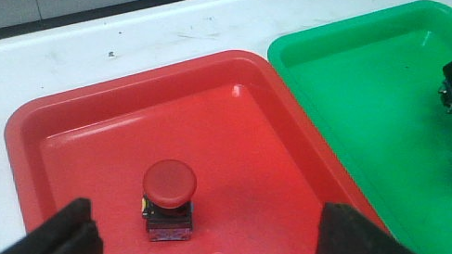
Q: Which is the more faraway one, the green tray or the red button?
A: green tray
Q: What would you say the width of the red button is, in inches? Number only.
A: 1.5
